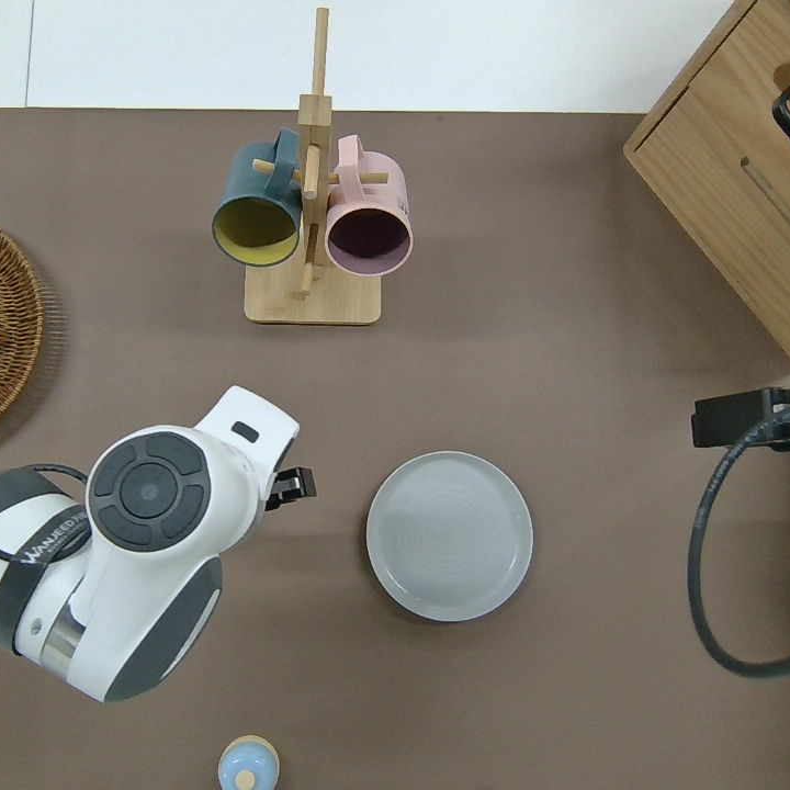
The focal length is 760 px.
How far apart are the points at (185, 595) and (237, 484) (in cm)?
7.3
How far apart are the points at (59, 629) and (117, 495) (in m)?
0.093
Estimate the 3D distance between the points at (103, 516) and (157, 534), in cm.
3.2
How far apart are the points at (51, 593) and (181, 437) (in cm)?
12.1
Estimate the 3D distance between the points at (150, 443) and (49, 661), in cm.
14.7
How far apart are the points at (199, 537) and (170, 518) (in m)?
0.023
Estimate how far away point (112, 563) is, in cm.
42.6
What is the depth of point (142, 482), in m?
0.427
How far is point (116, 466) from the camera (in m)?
0.429
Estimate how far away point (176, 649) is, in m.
0.460
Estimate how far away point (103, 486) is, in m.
0.426
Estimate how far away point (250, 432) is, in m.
0.576
